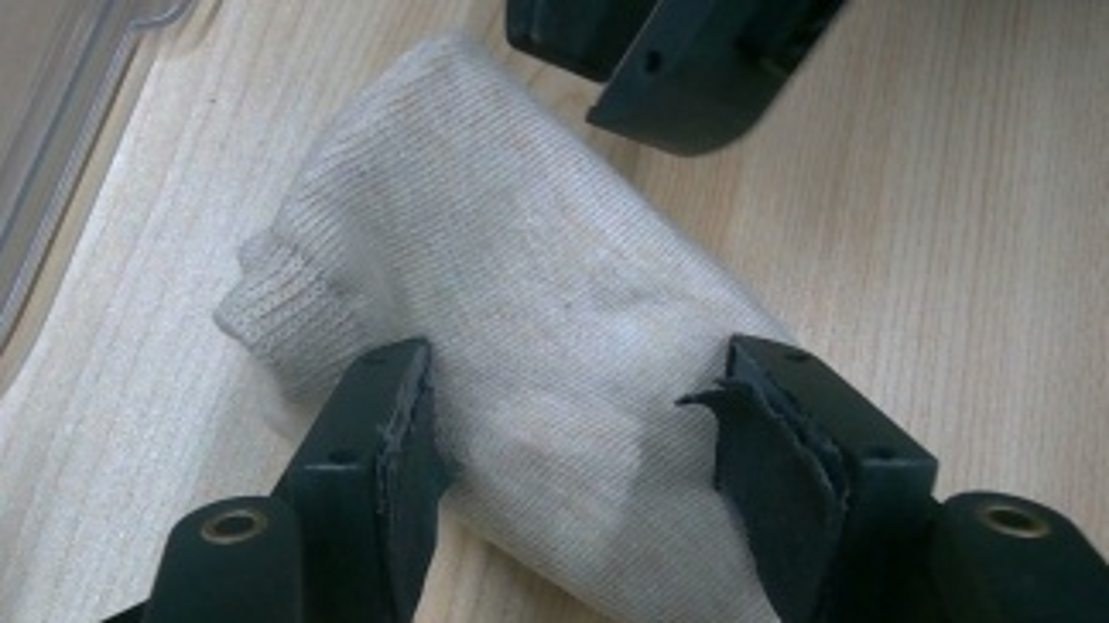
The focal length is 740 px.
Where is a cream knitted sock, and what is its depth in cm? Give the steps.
Location: (463, 234)
Endpoints: (456, 479), (679, 233)
Size in pixels = √((679 - 456)² + (479 - 233)²) = 332 px
Real size ≈ 4.5 cm
Distance from the camera = focal length × real size / size in pixels = 740 × 4.5 / 332 = 10.0 cm
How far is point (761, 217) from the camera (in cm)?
14.1
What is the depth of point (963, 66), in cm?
15.3
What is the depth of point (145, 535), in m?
0.119
